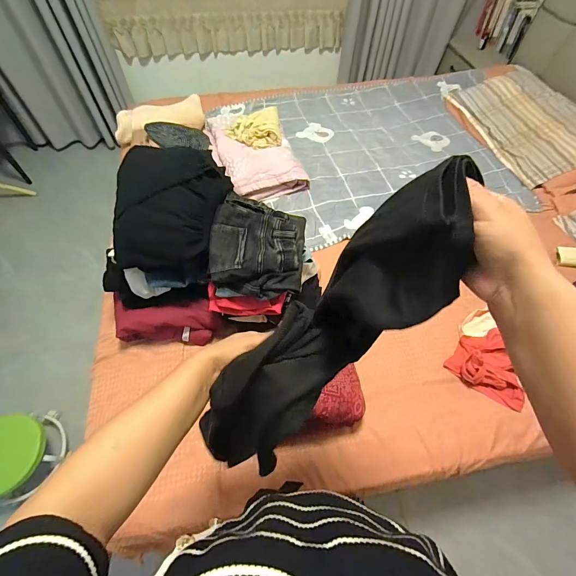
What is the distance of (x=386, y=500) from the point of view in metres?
1.205

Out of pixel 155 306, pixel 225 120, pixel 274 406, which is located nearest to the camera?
pixel 274 406

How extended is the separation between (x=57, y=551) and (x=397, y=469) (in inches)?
29.33

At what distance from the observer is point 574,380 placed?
240 millimetres

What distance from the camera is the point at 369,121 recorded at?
163.6 cm

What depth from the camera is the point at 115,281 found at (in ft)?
2.868

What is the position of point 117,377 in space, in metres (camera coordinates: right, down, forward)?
(-0.486, 0.254, 0.920)

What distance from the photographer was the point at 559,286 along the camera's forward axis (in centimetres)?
23.9

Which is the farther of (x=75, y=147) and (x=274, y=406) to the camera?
(x=75, y=147)

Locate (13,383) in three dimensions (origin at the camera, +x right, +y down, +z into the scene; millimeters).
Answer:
(-1153, 400, 1355)

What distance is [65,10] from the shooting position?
1631 mm

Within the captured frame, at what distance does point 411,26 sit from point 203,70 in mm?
1375

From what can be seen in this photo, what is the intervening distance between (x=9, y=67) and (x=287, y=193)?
1834 millimetres

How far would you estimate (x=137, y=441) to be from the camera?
325mm

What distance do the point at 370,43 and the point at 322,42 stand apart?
0.310 metres

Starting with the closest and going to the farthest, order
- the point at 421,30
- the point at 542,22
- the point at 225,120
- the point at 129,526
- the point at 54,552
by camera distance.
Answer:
the point at 54,552, the point at 129,526, the point at 225,120, the point at 542,22, the point at 421,30

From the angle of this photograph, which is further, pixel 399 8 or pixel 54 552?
pixel 399 8

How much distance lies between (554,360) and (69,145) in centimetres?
277.6

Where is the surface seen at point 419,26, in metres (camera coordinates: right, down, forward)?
(0.857, -1.709, 2.108)

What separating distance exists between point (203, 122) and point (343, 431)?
139.4 cm

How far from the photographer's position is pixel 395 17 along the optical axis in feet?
6.661

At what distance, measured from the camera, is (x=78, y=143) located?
220.0 centimetres

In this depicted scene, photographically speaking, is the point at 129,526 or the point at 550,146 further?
the point at 550,146
